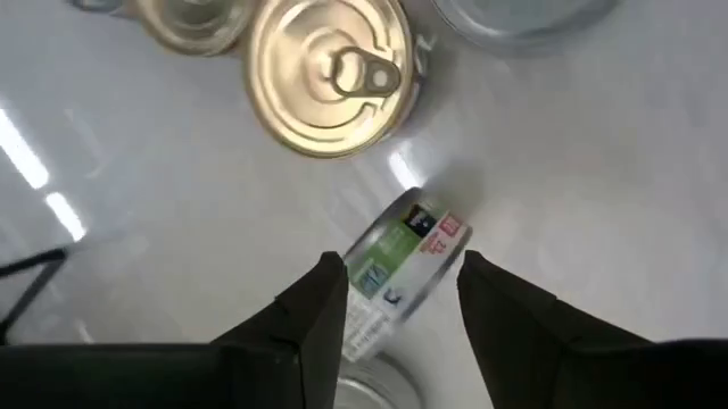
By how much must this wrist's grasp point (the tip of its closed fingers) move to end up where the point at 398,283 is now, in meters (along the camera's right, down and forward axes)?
(0.002, 0.010, 0.031)

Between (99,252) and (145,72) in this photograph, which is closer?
(145,72)

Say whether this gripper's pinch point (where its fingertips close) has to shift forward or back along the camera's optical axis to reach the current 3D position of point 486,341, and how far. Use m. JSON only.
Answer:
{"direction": "back", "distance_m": 0.024}

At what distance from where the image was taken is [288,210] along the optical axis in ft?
0.794

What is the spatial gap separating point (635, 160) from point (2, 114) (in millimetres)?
467

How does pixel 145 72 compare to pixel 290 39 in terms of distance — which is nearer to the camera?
pixel 290 39

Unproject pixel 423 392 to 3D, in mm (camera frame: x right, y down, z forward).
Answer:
(37, 123, 244)

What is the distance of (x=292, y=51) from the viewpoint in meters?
0.166

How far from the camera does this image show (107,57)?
259 mm

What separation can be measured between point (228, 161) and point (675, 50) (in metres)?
0.246

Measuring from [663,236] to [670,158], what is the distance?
37 millimetres

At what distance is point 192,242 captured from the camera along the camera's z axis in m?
0.280

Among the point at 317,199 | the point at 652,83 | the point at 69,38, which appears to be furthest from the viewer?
the point at 69,38

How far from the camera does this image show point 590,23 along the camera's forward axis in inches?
6.31

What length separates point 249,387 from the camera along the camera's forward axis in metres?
0.041

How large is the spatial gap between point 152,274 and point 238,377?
0.317 metres

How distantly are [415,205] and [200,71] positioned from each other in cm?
17.4

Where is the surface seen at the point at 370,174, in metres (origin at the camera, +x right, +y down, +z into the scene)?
(0.001, -0.020, 0.216)

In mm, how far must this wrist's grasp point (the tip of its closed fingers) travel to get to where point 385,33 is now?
100

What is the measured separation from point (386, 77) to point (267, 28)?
0.060 meters

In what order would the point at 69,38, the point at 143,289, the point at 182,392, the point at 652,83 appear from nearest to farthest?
the point at 182,392 < the point at 652,83 < the point at 69,38 < the point at 143,289

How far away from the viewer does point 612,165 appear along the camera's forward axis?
173mm

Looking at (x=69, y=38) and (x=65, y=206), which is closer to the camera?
(x=69, y=38)

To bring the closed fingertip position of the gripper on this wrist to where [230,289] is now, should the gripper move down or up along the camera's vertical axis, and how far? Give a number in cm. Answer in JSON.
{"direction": "down", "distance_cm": 4.3}

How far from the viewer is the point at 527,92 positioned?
0.177 metres

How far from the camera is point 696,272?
17.3cm

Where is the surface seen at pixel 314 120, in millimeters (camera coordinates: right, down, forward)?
(-25, -40, 171)
